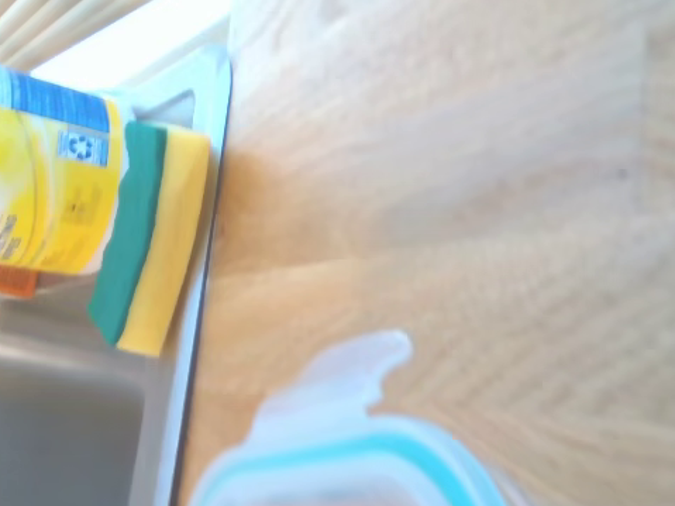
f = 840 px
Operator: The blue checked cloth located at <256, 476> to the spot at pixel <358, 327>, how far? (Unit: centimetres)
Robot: no blue checked cloth visible
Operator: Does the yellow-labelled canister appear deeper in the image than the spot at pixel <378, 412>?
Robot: yes
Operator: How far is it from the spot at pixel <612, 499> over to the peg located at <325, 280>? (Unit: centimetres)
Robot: not in frame
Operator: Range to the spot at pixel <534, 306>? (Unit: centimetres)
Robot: around 24cm
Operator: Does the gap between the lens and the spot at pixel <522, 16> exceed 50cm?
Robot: no
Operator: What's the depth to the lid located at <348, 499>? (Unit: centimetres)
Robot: around 18cm
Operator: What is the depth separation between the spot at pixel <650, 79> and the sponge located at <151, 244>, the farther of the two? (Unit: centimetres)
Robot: around 17cm
